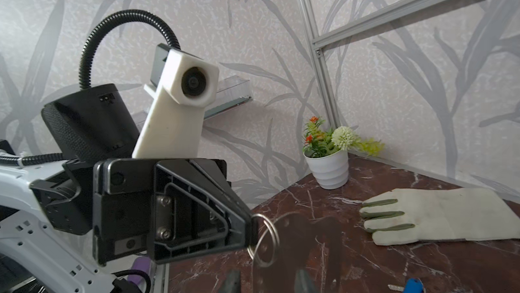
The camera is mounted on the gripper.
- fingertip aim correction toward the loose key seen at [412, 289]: right: 237 mm, down: 257 mm
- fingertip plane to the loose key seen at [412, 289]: 166 mm
